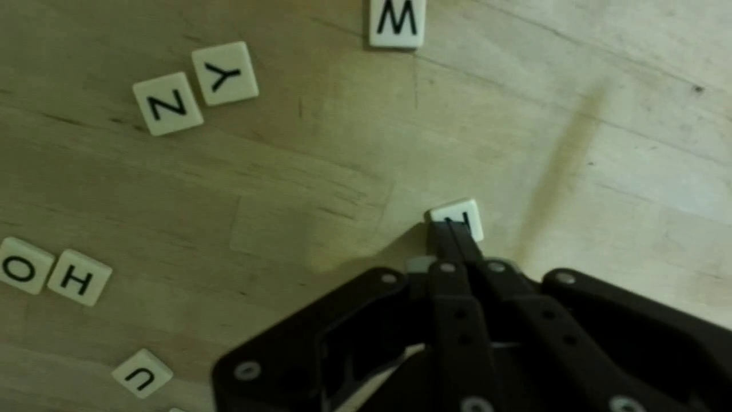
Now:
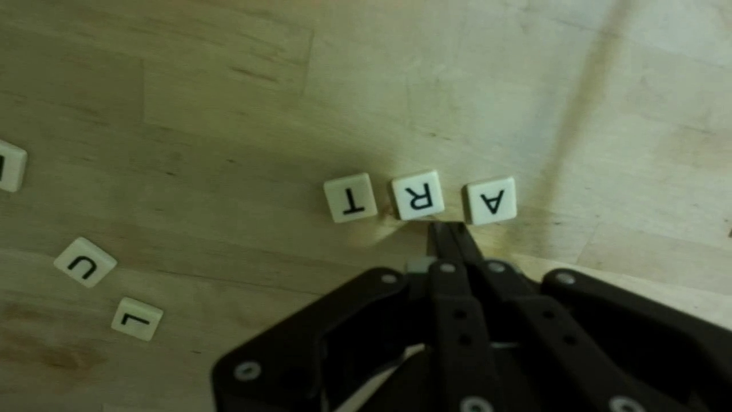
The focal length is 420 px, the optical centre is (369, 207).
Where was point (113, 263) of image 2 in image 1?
[170, 375]
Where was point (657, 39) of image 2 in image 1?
[677, 202]
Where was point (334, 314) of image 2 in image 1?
on the gripper
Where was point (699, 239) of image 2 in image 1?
hidden
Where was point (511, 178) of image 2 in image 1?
hidden
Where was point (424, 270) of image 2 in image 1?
on the gripper
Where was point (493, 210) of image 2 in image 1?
hidden
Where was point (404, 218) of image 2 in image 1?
hidden
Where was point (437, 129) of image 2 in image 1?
hidden
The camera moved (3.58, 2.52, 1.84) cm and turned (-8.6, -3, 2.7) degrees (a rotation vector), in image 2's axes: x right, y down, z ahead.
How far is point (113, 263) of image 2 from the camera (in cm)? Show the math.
Match in image 1: (170, 375)
Lens distortion: small
Without the rotation = (170, 375) rotated by (8.6, 3, -2.7) degrees = (211, 311)
Shift in x = 211 - 113 = 98 px
Pixels from centre = 211 - 369 = -158 px
Depth = (focal length * move right - pixels from centre * move ahead) / shift = (420 * 3.58 - (-158) * 1.84) / 98 = (1503.6 - (-290.72)) / 98 = 1794.32 / 98 = 18.3 cm
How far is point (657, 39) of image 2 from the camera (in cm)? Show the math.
Match in image 1: (677, 202)
Lens distortion: small
Without the rotation = (677, 202) rotated by (8.6, 3, -2.7) degrees = (716, 121)
Shift in y = 121 - 39 = 82 px
Pixels from centre = 121 - 207 = -86 px
Depth = (focal length * move down - pixels from centre * move ahead) / shift = (420 * 2.52 - (-86) * 1.84) / 82 = (1058.4 - (-158.24)) / 82 = 1216.64 / 82 = 14.8 cm
